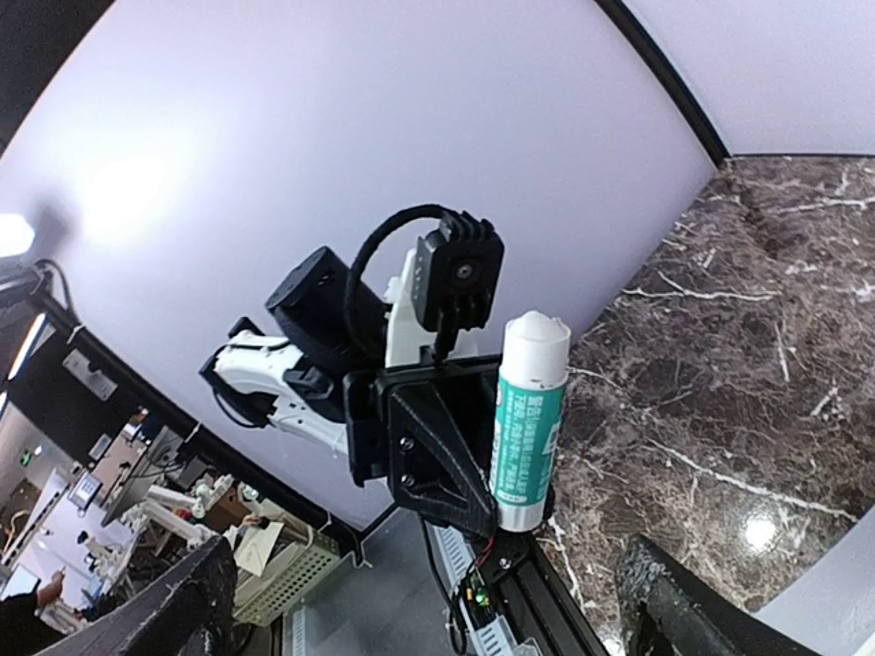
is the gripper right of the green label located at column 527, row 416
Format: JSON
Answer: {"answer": false}
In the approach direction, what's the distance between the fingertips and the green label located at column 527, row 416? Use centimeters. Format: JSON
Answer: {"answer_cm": 6.0}
